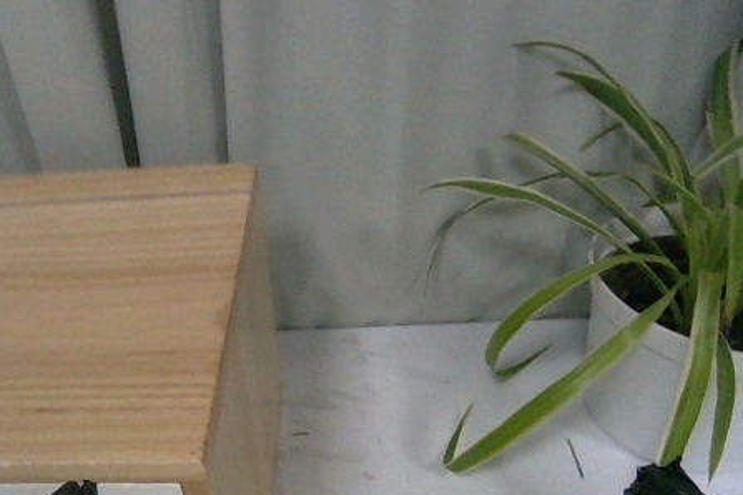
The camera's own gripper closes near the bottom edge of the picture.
Teleop check — nudging the hand 5 inches forward, would it still be short of the white pot seen at column 632, row 402? Return a boolean.
=> true
Which way is the white pot seen at column 632, row 402 from the gripper, left or right?
=> right
